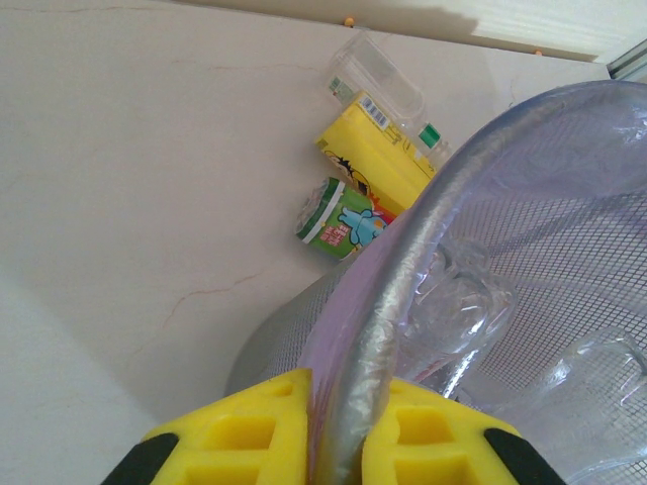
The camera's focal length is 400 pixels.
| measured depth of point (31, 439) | 26.2 centimetres |
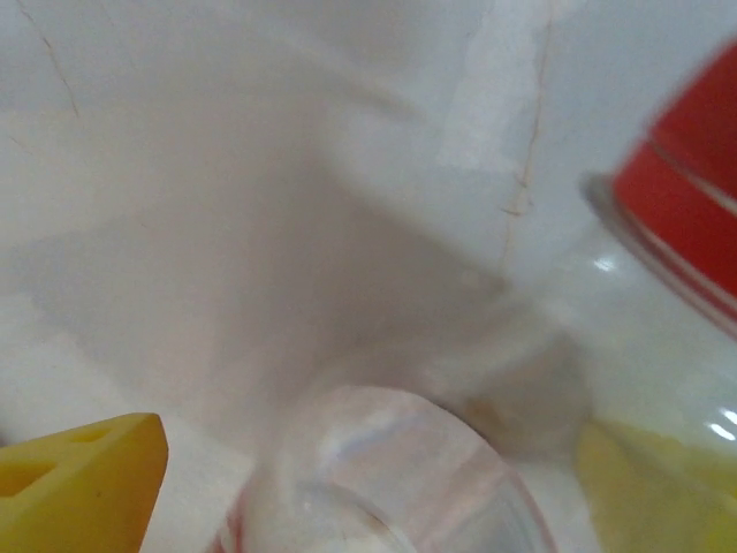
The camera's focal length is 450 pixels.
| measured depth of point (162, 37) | 10.3 centimetres |
